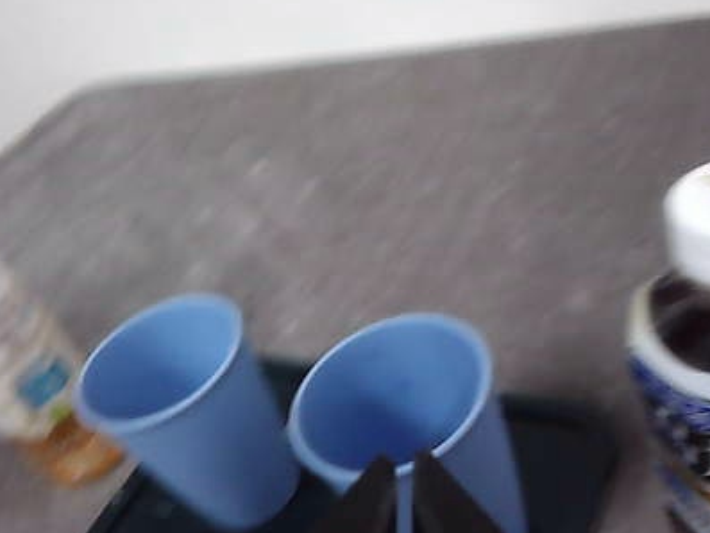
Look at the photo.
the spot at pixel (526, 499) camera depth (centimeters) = 37.6
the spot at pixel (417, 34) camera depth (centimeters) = 78.6
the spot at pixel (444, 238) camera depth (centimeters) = 55.2
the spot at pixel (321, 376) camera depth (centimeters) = 33.7
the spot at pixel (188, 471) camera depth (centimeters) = 37.4
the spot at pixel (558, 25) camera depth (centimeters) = 71.8
